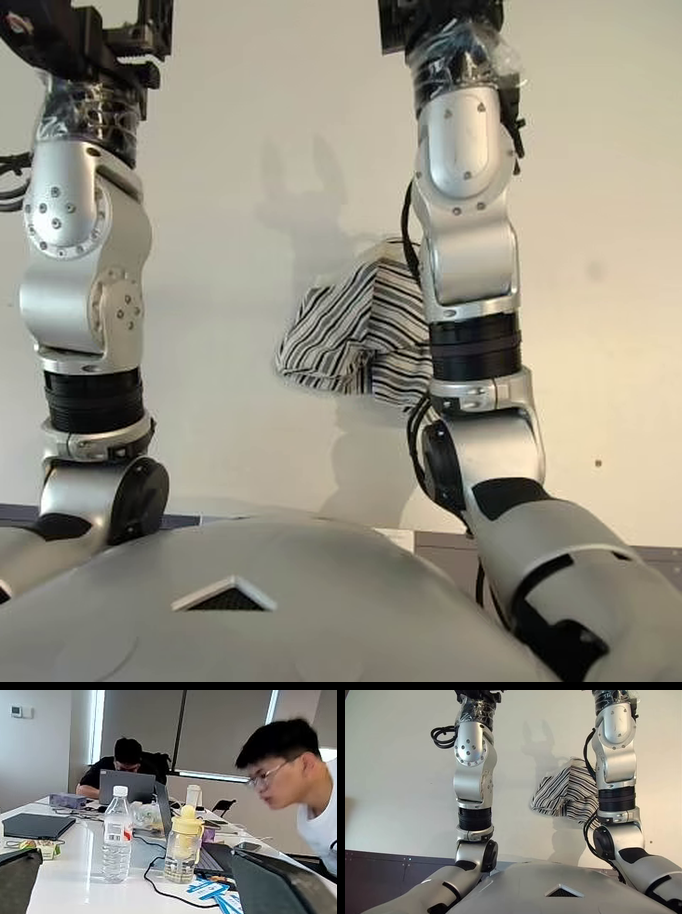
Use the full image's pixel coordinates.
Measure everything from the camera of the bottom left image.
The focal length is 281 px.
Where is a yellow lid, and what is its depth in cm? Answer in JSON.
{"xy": [187, 826], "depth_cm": 68.2}
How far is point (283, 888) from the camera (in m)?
0.069
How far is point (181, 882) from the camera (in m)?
0.700
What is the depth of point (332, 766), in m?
0.866
